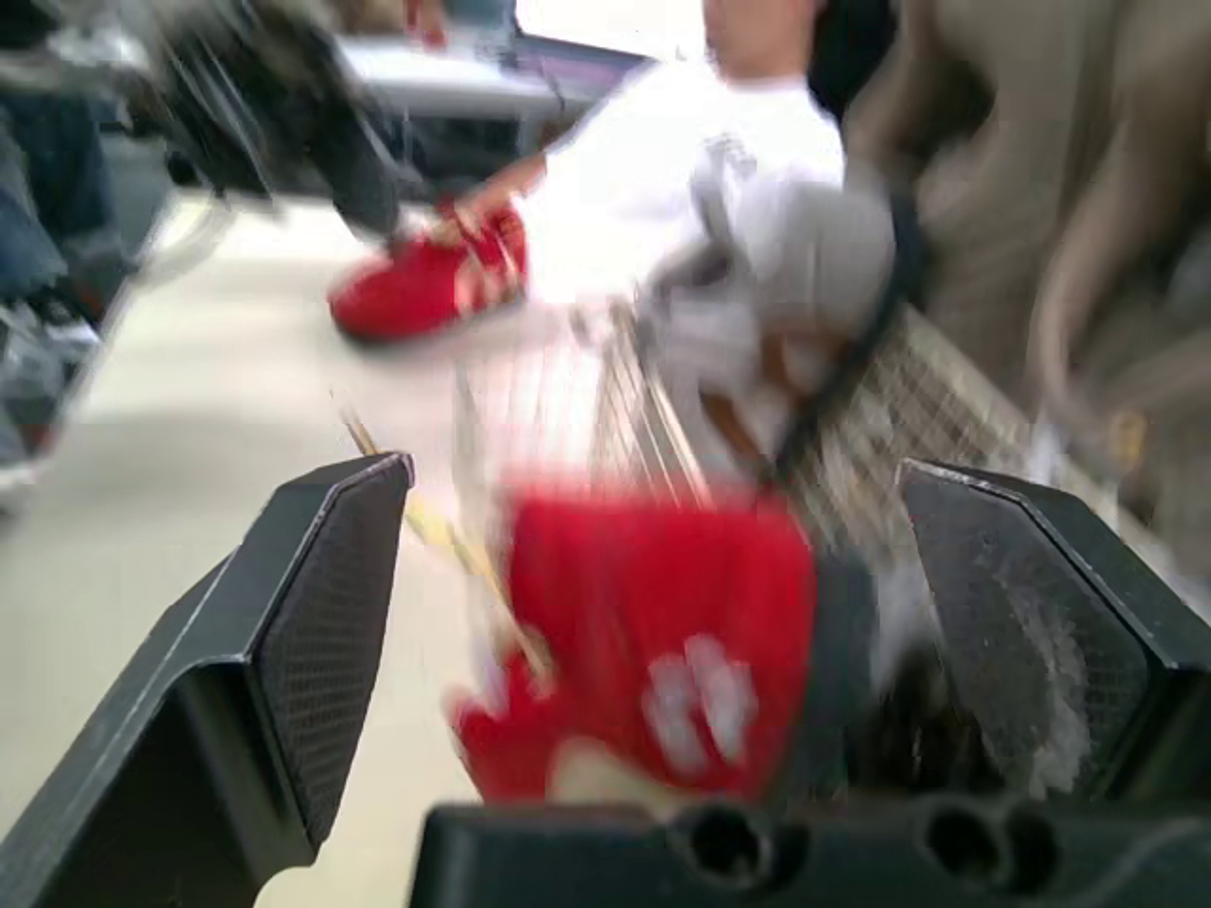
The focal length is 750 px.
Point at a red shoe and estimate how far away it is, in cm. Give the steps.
Position in the image: (436, 284)
Opposite edges: (417, 238), (446, 326)
Size in pixels = sqrt((446 - 417)**2 + (326 - 238)**2) = 93 px
Real size ~ 6.2 cm
Depth = focal length * real size / size in pixels = 750 * 6.2 / 93 = 50.0 cm
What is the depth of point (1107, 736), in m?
0.064
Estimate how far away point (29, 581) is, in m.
0.303
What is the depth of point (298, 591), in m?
0.067
